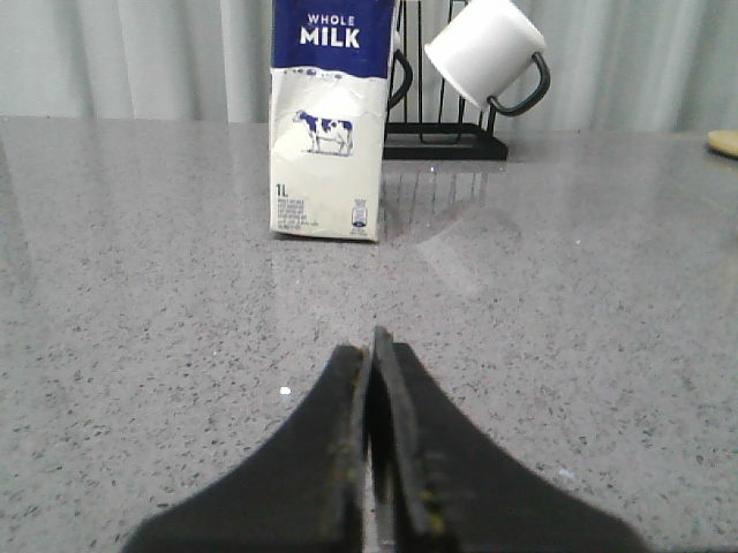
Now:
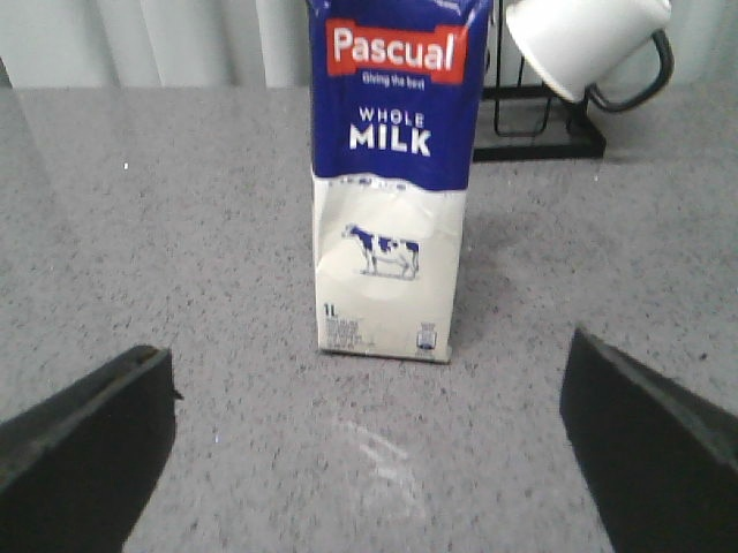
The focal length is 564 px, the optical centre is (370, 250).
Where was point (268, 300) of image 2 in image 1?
[227, 216]
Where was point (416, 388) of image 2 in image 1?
[351, 254]
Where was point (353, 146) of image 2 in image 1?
[303, 42]
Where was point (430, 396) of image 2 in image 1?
[362, 257]
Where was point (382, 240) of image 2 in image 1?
[324, 121]
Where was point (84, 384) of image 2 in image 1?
on the gripper
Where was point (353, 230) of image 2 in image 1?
[301, 115]
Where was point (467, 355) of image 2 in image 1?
[393, 240]
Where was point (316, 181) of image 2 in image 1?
[274, 71]
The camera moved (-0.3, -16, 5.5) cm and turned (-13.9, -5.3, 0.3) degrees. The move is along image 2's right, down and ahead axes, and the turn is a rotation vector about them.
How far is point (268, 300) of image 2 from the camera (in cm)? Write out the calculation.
In image 1: (227, 216)
Lens distortion: small
Corrected for the turn = (227, 216) rotated by (13.9, 5.3, -0.3) degrees = (276, 76)
Disparity in y = 76 - 300 = -224 px
Pixels from centre = 76 - 250 = -174 px
Depth = (focal length * move down - pixels from centre * move ahead) / disparity = (564 * (-16) - (-174) * 5.5) / (-224) = (-9024 - (-957)) / (-224) = -8067 / (-224) = 36.0 cm
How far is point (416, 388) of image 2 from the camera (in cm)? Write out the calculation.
In image 1: (351, 254)
Lens distortion: small
Corrected for the turn = (351, 254) rotated by (13.9, 5.3, -0.3) degrees = (403, 114)
Disparity in y = 114 - 388 = -274 px
Pixels from centre = 114 - 250 = -136 px
Depth = (focal length * move down - pixels from centre * move ahead) / disparity = (564 * (-16) - (-136) * 5.5) / (-274) = (-9024 - (-748)) / (-274) = -8276 / (-274) = 30.2 cm
